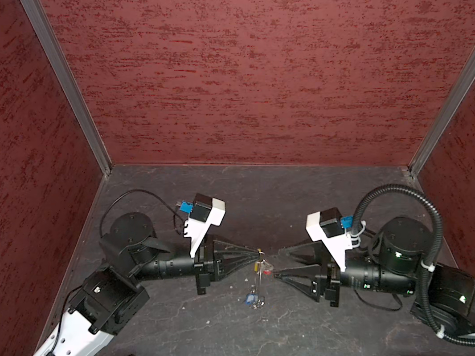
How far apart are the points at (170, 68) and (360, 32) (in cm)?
54.6
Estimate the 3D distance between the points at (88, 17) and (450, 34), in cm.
98.3
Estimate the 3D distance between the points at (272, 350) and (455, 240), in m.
0.700
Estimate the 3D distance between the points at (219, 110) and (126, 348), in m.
0.753
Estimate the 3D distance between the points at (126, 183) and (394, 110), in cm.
97.2
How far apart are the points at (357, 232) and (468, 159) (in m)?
0.771
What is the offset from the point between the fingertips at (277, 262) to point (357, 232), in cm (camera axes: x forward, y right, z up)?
-8.5, 10.3, 5.9
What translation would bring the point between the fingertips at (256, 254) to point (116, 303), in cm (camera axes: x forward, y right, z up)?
-8.3, -19.8, -5.4
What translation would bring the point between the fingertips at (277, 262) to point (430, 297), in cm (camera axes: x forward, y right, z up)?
-9.9, 19.8, -2.7
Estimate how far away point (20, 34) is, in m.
0.800
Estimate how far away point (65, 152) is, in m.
1.000
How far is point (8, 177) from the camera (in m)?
0.760
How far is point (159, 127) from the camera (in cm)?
113.2
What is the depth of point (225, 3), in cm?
82.0
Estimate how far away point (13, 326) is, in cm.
77.9
